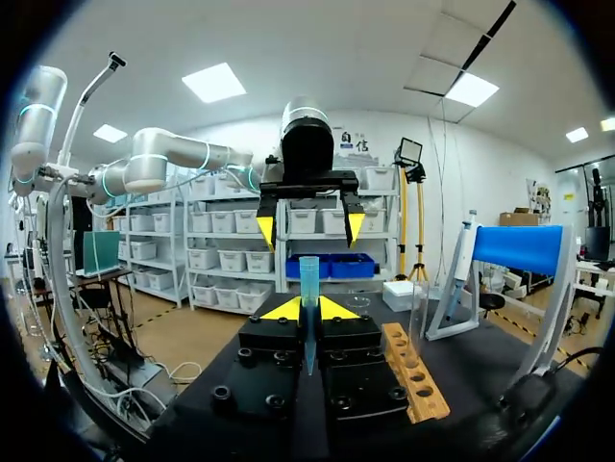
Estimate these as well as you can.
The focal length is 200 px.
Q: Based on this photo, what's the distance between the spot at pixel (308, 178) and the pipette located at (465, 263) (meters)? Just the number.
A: 0.3
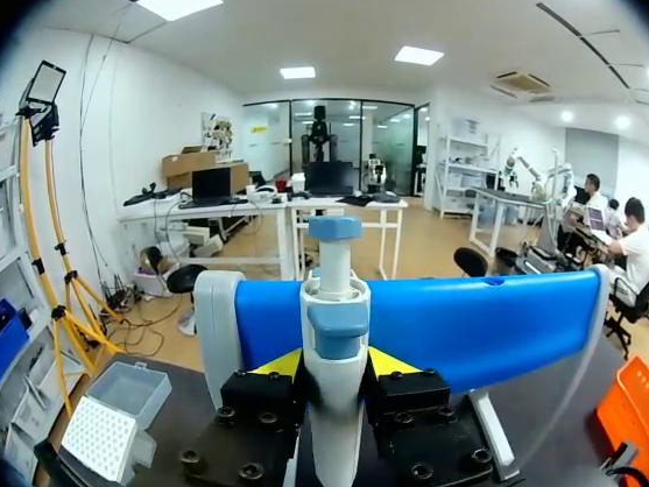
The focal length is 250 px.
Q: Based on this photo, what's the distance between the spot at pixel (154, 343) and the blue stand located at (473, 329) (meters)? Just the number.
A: 1.9
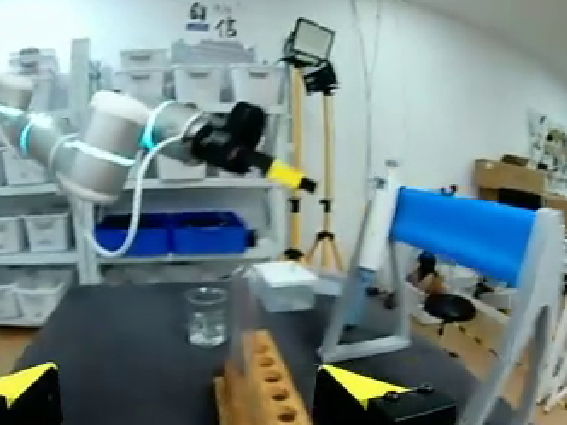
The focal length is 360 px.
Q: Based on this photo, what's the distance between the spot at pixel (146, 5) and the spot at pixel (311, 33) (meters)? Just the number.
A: 1.3
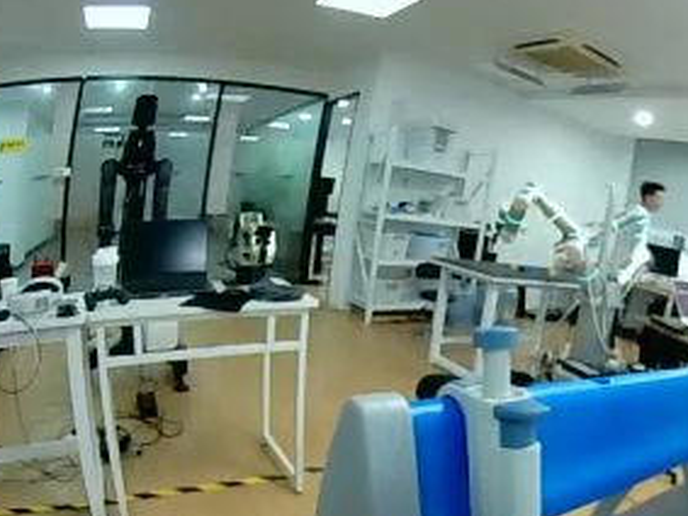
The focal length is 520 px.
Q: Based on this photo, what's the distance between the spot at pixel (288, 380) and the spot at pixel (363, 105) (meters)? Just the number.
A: 2.9
